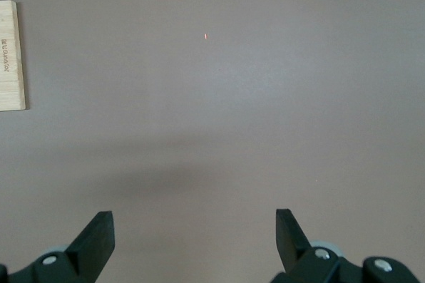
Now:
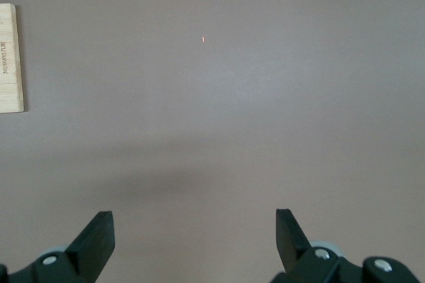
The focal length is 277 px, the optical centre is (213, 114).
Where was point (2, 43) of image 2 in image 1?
[3, 41]
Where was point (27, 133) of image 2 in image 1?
[29, 131]
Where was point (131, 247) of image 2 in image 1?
[133, 245]
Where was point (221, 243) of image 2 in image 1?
[223, 241]
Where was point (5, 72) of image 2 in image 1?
[6, 70]
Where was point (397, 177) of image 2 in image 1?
[400, 176]
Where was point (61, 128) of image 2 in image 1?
[63, 126]
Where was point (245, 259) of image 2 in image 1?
[247, 258]
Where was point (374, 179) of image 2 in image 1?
[377, 178]
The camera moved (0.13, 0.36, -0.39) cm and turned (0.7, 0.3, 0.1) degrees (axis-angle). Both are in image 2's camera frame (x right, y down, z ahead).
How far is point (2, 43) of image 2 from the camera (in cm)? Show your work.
Same point in image 1: (3, 41)
Lens distortion: small
Without the rotation = (3, 41) rotated by (-0.7, -0.3, -0.1) degrees = (1, 45)
Shift in y = 45 - 43 = 2 px, too small to triangulate
Estimated depth ≈ 60.5 cm
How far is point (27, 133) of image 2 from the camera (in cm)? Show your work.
Same point in image 1: (29, 131)
Lens distortion: small
Without the rotation = (29, 131) rotated by (-0.7, -0.3, -0.1) degrees = (27, 135)
Shift in y = 135 - 133 = 2 px, too small to triangulate
Estimated depth ≈ 63.0 cm
